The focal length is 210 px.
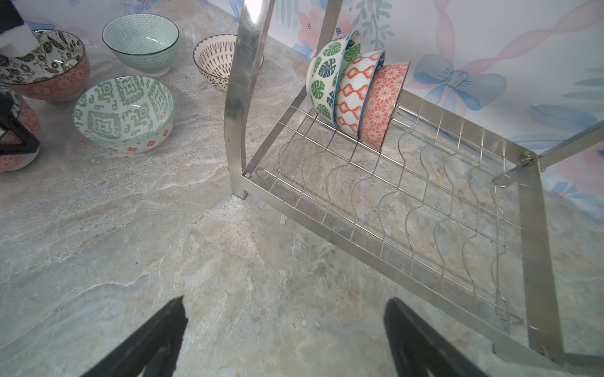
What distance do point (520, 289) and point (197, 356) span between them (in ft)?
1.422

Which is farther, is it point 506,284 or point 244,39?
point 506,284

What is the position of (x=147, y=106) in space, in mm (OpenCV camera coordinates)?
(-215, -120, 330)

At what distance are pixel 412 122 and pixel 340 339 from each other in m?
0.394

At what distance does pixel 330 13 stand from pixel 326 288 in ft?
1.206

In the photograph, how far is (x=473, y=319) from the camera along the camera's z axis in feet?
0.695

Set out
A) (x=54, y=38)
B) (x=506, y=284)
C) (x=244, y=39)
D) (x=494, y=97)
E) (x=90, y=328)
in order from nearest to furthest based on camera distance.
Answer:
(x=244, y=39), (x=90, y=328), (x=506, y=284), (x=54, y=38), (x=494, y=97)

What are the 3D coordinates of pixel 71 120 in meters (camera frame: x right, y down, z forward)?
(-0.329, -0.098, 0.325)

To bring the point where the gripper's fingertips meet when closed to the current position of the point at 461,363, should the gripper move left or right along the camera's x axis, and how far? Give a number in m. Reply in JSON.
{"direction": "right", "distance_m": 0.050}

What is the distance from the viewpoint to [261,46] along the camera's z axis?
161 millimetres

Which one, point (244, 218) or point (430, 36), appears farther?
point (430, 36)

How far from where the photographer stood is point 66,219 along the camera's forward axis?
26.1cm

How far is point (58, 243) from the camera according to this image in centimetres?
24.8

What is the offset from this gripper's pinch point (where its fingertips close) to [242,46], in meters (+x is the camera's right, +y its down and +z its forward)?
(-0.032, -0.152, 0.067)

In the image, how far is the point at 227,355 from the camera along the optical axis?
0.733 feet

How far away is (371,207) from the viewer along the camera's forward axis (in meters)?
0.328

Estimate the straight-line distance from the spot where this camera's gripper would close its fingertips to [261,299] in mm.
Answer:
175

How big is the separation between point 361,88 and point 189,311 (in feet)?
0.911

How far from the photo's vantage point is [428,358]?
0.221ft

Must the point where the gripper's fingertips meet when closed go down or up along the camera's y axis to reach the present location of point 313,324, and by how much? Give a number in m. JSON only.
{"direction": "down", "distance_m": 0.099}

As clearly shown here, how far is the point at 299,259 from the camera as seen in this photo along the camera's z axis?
27.8 cm

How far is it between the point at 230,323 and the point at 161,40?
455 millimetres

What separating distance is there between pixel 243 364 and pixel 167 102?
332 millimetres

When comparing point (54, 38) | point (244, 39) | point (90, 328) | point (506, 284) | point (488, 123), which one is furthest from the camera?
point (488, 123)

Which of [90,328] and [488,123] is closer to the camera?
[90,328]

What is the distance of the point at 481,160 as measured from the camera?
40.7cm

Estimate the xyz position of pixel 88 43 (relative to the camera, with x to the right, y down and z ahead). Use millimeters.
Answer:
(-377, -261, 405)
